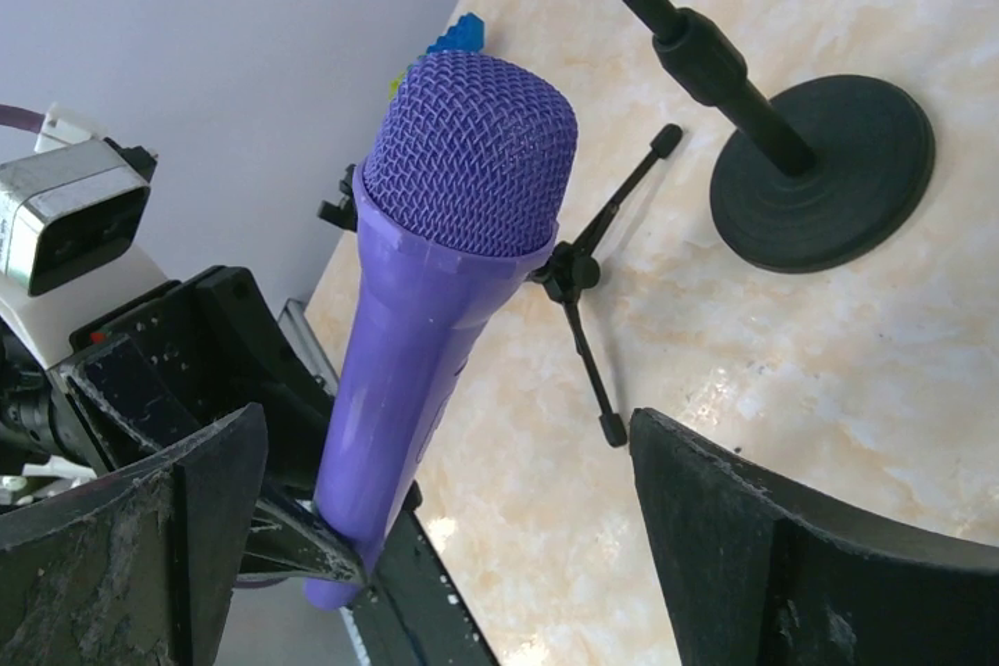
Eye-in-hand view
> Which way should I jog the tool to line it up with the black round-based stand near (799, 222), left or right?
Right
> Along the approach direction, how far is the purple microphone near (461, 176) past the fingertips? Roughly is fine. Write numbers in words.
Two centimetres
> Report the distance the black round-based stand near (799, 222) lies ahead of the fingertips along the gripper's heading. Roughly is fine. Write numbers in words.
Seventeen centimetres
